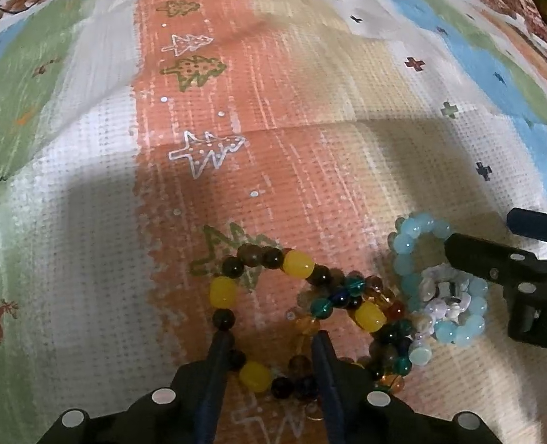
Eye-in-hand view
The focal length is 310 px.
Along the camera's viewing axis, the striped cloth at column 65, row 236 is 135 millimeters out.
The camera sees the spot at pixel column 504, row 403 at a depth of 114 millimeters.
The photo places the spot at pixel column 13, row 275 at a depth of 121 millimeters.
